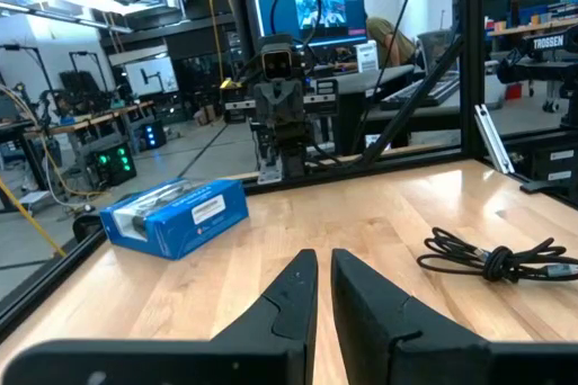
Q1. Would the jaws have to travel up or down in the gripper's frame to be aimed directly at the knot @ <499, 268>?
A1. down

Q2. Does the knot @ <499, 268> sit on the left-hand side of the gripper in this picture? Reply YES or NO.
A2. NO

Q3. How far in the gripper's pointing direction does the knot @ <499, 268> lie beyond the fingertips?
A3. 22 cm

